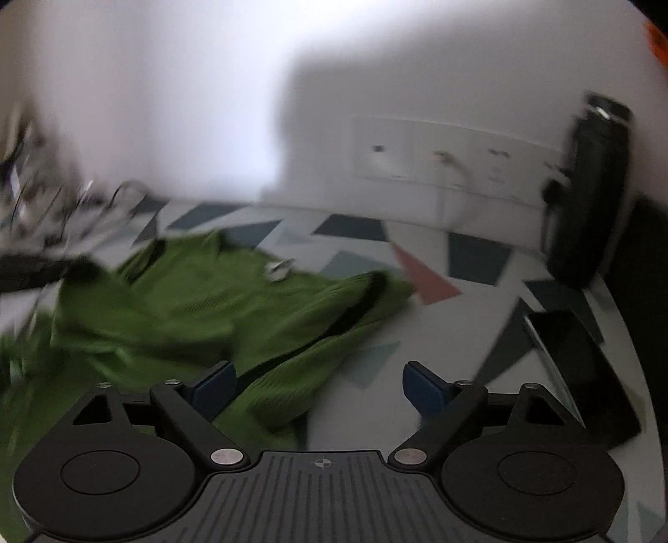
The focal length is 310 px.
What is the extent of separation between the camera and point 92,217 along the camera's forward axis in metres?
0.591

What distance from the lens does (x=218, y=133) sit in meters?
0.480

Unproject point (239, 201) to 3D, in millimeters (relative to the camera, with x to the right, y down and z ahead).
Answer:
(-149, -164, 548)

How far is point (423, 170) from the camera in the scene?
40.0 centimetres

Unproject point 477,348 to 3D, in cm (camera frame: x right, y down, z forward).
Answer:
(14.2, 5.2, 25.2)

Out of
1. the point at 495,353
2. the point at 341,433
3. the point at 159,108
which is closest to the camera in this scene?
the point at 341,433

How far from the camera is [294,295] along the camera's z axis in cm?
31.0

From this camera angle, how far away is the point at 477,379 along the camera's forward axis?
0.225 m

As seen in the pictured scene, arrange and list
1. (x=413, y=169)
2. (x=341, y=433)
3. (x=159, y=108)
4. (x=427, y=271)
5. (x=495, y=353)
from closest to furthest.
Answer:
1. (x=341, y=433)
2. (x=495, y=353)
3. (x=427, y=271)
4. (x=413, y=169)
5. (x=159, y=108)

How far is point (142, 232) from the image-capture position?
0.482 m

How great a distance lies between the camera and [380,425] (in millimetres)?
203

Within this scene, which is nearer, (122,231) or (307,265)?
(307,265)

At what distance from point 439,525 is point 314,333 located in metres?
0.230

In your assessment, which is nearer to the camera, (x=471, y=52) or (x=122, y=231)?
(x=471, y=52)

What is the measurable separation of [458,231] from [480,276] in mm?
127

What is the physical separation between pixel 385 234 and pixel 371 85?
8.46 inches

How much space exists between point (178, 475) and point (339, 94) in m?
0.458

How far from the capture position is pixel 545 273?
0.332 m

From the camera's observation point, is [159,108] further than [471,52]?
Yes

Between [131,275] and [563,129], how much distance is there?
60.4 centimetres

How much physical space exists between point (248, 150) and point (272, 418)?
44.1cm

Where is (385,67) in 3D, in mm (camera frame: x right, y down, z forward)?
(87, -299, 332)

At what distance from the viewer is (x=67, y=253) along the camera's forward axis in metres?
0.454
